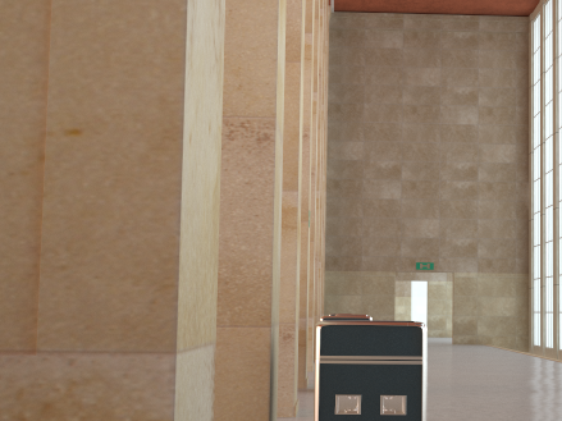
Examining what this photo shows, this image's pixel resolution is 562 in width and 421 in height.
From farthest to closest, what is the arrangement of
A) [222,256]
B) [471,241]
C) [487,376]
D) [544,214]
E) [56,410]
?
[471,241] → [544,214] → [487,376] → [222,256] → [56,410]

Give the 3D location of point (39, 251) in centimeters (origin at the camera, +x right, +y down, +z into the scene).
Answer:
(-96, 16, 466)

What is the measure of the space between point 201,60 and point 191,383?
1444mm

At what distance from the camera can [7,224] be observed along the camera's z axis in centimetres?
468

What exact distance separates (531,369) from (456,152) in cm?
2692

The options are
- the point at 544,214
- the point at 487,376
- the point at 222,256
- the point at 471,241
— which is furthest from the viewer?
the point at 471,241

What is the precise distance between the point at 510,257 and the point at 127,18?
54.9 m

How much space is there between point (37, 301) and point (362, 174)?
5444 centimetres

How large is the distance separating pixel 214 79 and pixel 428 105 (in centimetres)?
5403

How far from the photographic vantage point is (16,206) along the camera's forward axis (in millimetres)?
4680

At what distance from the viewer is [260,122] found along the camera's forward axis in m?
11.3

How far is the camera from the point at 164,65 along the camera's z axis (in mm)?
4670

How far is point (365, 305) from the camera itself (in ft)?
191

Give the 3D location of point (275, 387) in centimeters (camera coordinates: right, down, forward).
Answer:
(-4, 188, 1215)

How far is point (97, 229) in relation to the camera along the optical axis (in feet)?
15.2

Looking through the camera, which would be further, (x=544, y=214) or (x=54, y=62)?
(x=544, y=214)

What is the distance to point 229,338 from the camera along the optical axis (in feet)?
36.5

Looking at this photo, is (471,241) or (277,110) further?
(471,241)

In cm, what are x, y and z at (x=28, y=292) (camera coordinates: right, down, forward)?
(-100, 33, 465)

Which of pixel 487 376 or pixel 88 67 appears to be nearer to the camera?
pixel 88 67

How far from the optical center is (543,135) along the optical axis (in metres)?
54.4

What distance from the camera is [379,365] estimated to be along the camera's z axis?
10603 millimetres

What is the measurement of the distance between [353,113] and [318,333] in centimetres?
4897
